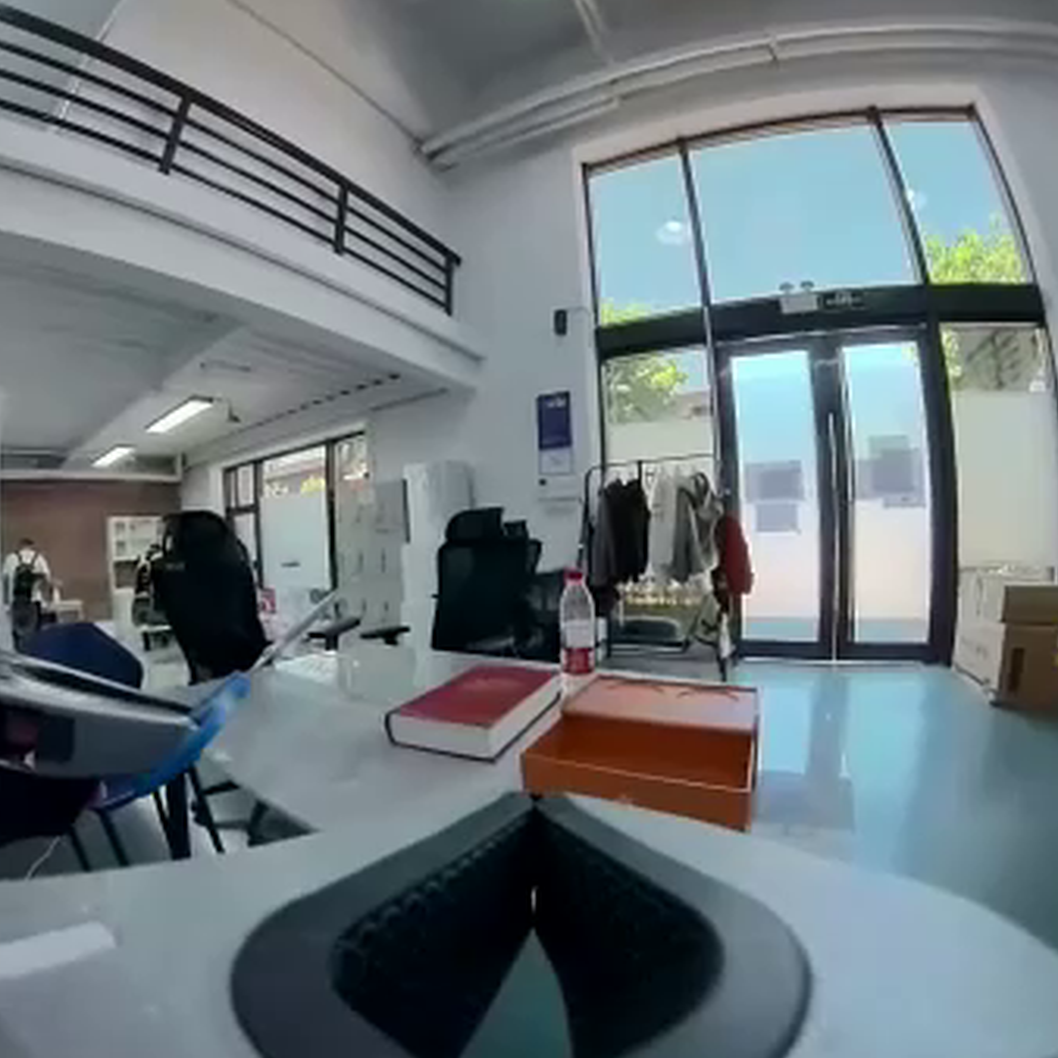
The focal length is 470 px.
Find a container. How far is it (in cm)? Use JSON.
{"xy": [643, 737], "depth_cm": 54.2}
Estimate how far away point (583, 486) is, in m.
3.594
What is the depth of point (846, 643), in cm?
305.4
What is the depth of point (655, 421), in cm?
361.1
